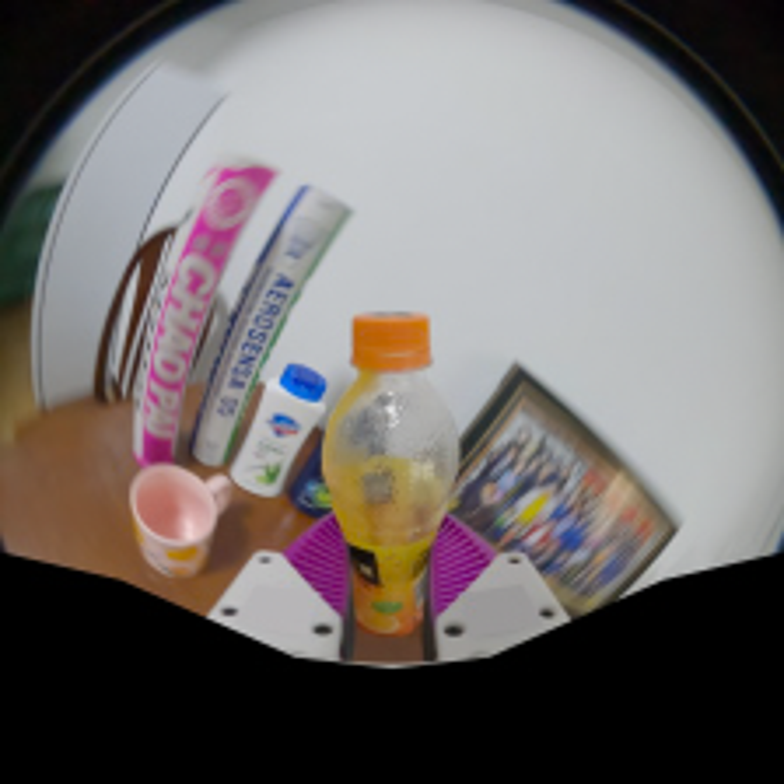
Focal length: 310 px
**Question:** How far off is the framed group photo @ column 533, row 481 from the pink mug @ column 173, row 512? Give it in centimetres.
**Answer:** Roughly 55.3 cm in a straight line.

